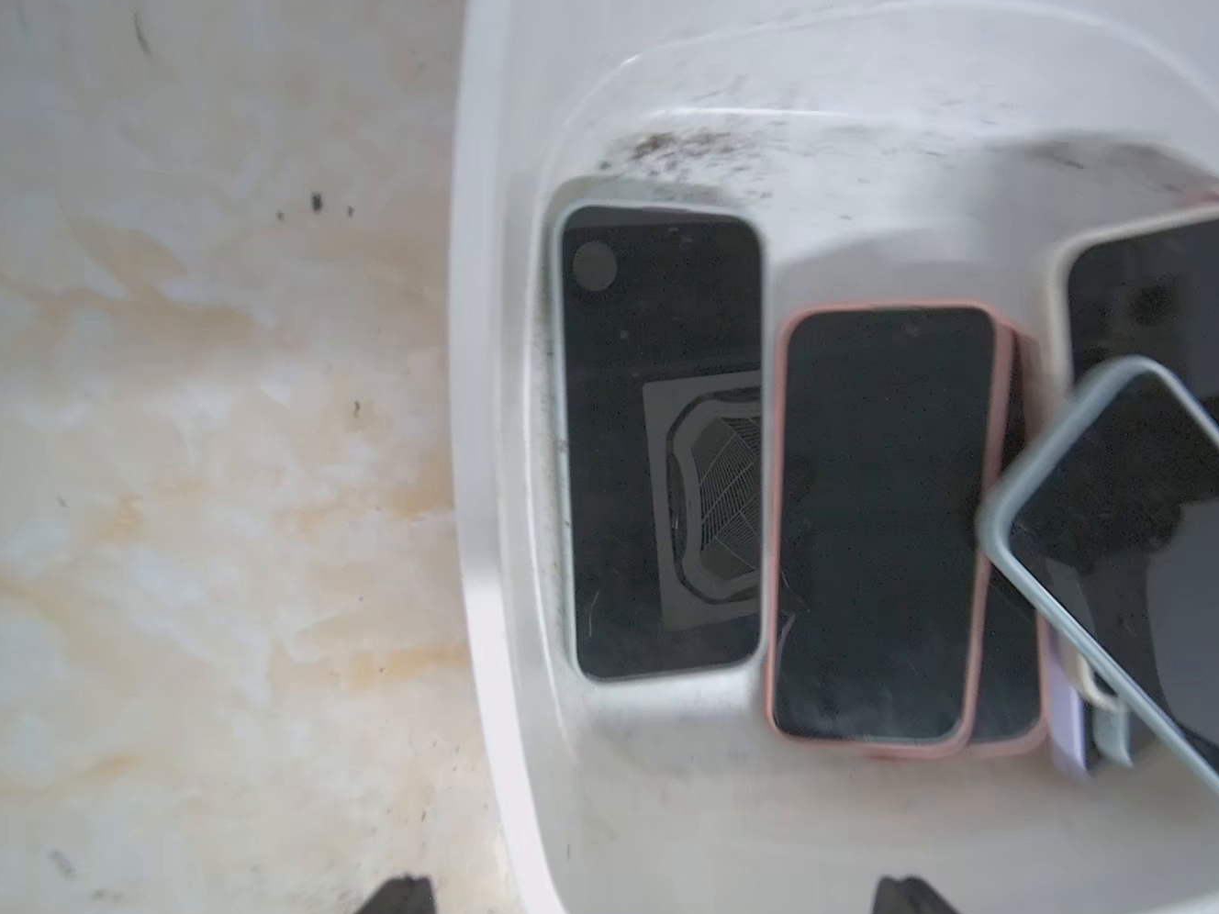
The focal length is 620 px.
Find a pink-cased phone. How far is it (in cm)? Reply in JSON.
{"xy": [843, 317], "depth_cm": 20.2}
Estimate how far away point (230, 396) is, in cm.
18.4
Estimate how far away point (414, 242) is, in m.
0.189
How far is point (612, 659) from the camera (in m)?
0.211
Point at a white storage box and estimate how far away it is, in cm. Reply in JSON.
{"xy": [824, 98], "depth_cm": 20.4}
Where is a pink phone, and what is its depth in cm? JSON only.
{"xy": [891, 382], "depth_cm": 20.7}
